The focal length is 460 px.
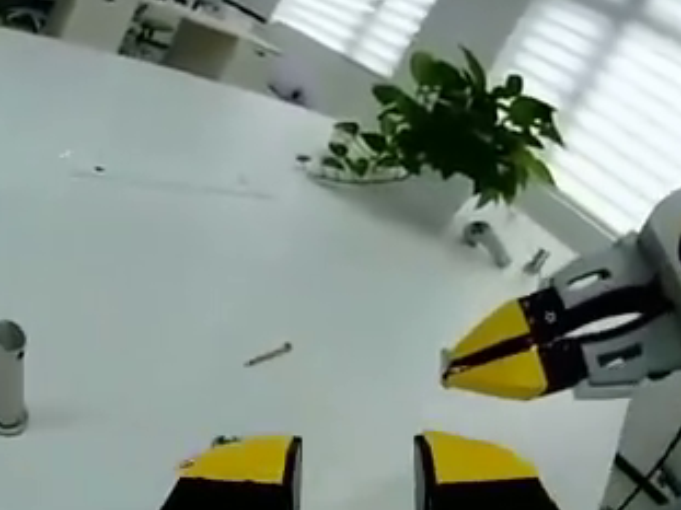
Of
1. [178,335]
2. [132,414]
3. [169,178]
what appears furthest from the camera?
[169,178]

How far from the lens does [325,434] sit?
316mm

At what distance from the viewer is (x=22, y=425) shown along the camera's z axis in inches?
7.52

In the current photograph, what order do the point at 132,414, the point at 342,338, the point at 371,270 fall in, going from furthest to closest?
the point at 371,270 > the point at 342,338 > the point at 132,414

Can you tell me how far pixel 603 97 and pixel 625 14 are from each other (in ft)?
1.831

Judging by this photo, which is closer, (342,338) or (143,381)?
(143,381)

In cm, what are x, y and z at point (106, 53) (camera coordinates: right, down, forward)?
(-52.4, -44.0, 86.2)

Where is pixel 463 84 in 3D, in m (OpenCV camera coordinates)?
(0.245, -0.340, 0.858)

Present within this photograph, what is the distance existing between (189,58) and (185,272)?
354.4 centimetres

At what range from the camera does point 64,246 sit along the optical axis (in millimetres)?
330

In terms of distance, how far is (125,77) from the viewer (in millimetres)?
787

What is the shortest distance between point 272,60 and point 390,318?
122.48 inches

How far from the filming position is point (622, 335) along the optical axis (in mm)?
199

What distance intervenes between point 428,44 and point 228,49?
4.624 ft

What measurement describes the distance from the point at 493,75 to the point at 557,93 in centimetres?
42.9

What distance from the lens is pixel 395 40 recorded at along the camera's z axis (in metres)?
3.070

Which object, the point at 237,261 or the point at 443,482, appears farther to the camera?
the point at 237,261

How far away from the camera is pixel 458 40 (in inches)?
106.22

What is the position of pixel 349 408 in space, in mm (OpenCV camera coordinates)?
(7, 122, 354)

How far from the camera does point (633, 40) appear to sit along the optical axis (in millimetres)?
2011

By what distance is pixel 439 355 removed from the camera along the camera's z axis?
1.637 ft

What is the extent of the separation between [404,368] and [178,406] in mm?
237
